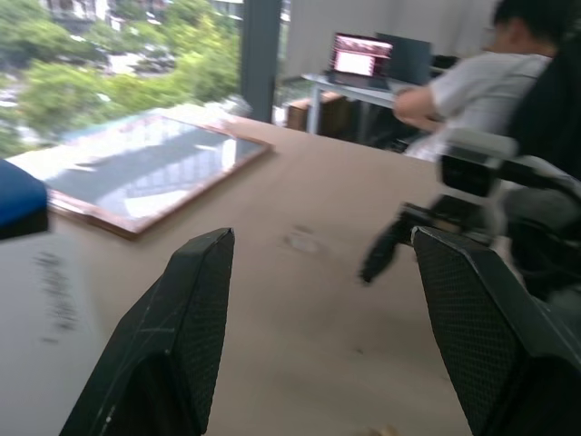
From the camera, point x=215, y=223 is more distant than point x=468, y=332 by 379 millimeters.
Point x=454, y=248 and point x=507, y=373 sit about 28 millimeters from each other.
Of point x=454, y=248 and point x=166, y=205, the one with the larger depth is point x=166, y=205.
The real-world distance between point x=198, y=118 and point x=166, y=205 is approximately 382 millimeters.
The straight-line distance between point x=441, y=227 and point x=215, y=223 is 267 millimeters.
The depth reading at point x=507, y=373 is 60 millimeters.
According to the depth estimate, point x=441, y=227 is 306 millimeters from the camera.
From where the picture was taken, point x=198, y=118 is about 780 millimeters away.
